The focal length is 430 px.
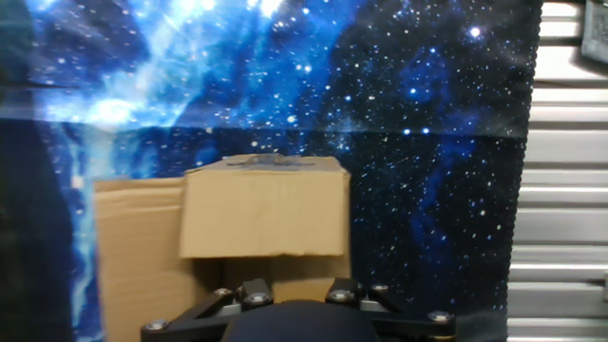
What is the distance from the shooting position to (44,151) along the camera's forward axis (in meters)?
0.43

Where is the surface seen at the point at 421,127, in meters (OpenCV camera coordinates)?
(0.109, -0.027, 0.414)

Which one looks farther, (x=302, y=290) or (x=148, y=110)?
(x=148, y=110)

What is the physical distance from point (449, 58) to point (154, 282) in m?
0.31

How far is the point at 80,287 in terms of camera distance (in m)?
0.45

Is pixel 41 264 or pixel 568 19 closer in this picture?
pixel 568 19

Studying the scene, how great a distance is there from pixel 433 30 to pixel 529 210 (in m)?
0.19

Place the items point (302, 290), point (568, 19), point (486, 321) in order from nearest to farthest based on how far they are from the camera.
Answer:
point (302, 290) → point (568, 19) → point (486, 321)

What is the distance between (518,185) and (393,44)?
0.18 meters

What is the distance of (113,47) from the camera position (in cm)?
41.6

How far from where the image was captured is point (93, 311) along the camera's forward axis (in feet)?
1.47

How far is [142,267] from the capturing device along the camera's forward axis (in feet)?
0.93

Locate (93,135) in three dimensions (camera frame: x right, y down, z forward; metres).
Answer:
(-0.203, -0.020, 0.426)

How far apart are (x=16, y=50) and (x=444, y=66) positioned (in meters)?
0.40

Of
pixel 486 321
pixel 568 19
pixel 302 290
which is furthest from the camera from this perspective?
pixel 486 321

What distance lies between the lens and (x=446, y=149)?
41.6 cm

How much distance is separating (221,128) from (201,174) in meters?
0.14

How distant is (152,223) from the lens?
282mm

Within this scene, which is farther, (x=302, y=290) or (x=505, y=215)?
(x=505, y=215)

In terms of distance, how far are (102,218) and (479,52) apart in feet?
1.11

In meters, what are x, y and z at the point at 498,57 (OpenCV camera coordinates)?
(0.175, -0.090, 0.405)

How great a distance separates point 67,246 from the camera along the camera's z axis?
440 millimetres

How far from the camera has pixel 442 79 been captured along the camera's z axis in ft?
1.34
